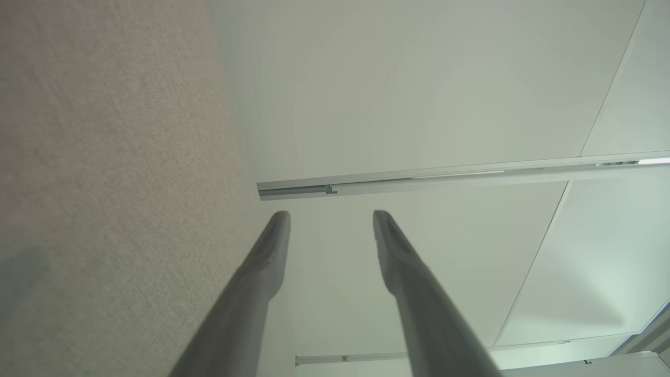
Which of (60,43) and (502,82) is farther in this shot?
(502,82)

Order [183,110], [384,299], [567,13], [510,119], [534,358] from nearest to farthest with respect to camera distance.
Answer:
[183,110] < [567,13] < [510,119] < [384,299] < [534,358]

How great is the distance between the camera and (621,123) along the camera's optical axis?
695 millimetres

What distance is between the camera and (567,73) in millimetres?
624

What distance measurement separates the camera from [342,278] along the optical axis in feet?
3.376

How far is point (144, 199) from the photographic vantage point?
0.572 feet

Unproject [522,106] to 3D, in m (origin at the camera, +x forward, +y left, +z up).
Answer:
(0.673, -0.501, 0.253)

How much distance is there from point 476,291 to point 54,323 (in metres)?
1.274

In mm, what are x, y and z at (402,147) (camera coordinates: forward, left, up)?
(739, -193, 152)

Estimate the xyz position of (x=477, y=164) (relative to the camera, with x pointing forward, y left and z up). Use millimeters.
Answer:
(774, -431, 111)

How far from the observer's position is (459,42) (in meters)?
0.591

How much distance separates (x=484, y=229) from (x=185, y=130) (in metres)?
0.969

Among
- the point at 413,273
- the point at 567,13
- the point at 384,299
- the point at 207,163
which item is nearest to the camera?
the point at 413,273

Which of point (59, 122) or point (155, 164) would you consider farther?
point (155, 164)

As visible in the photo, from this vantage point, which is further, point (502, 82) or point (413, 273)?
point (502, 82)

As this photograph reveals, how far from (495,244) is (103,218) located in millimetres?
1100

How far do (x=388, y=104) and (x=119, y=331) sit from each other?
672mm

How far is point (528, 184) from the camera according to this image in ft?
2.654

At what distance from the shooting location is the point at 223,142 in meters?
0.314

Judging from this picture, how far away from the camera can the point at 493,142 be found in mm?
734

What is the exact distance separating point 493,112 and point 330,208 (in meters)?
0.543

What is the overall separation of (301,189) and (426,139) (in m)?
0.401

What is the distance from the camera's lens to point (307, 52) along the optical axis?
59.0 cm
